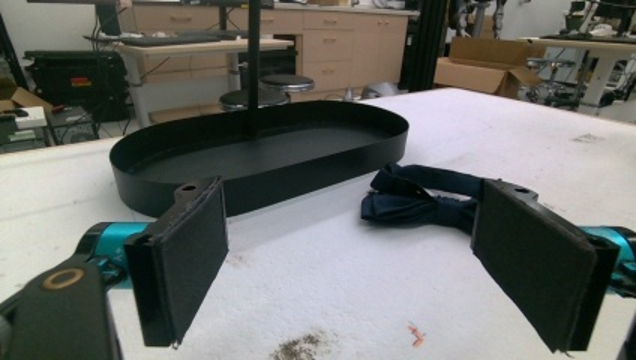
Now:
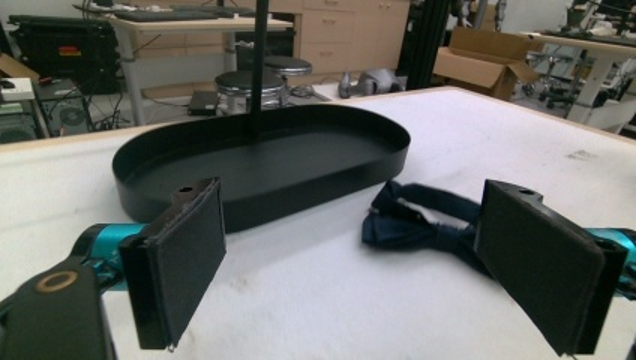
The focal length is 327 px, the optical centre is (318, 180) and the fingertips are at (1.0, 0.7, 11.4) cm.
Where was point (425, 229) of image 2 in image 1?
[426, 202]
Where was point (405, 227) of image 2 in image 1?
[405, 201]
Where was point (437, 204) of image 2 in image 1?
[438, 183]
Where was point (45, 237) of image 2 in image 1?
[42, 225]
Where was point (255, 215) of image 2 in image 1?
[252, 197]
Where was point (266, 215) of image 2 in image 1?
[263, 197]
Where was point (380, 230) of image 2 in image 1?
[378, 205]
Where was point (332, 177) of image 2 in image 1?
[329, 160]
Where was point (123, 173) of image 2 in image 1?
[122, 168]
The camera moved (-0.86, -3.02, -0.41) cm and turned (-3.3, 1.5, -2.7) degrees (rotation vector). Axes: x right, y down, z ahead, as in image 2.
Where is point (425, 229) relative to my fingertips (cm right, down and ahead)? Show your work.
Match in image 1: (426, 202)
Lens distortion: small
Without the rotation = (426, 202) rotated by (3.3, -1.5, 2.7) degrees = (416, 188)
Disparity in y = 188 − 229 = -41 px
Pixels from centre = 188 − 180 = 8 px
Depth = (focal length × move down − pixels from centre × move ahead) / disparity = (327 × (-3.02) − 8 × (-0.41)) / (-41) = (-987.54 − (-3.28)) / (-41) = -984.26 / (-41) = 24.0 cm
Right of the camera = (x − centre x) × depth / focal length = (425 − 318) × 24.0 / 327 = 7.9 cm
Down from the camera = (y − centre y) × depth / focal length = (229 − 180) × 24.0 / 327 = 3.6 cm
Offset = (right, down, depth) − fingertips = (7.9, 3.6, 24.0) − (1.0, 0.7, 11.4) = (6.9, 2.9, 12.6) cm
Between the fingers? no
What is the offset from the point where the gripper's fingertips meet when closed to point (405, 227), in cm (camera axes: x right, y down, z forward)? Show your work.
Match in image 1: (405, 201)
Lens distortion: small
Without the rotation = (405, 201) rotated by (3.3, -1.5, 2.7) degrees = (395, 186)
Disparity in y = 186 − 227 = -41 px
Pixels from centre = 186 − 180 = 6 px
Depth = (focal length × move down − pixels from centre × move ahead) / disparity = (327 × (-3.02) − 6 × (-0.41)) / (-41) = (-987.54 − (-2.46)) / (-41) = -985.08 / (-41) = 24.0 cm
Right of the camera = (x − centre x) × depth / focal length = (405 − 318) × 24.0 / 327 = 6.4 cm
Down from the camera = (y − centre y) × depth / focal length = (227 − 180) × 24.0 / 327 = 3.4 cm
Offset = (right, down, depth) − fingertips = (6.4, 3.4, 24.0) − (1.0, 0.7, 11.4) = (5.4, 2.7, 12.6) cm
Between the fingers? no
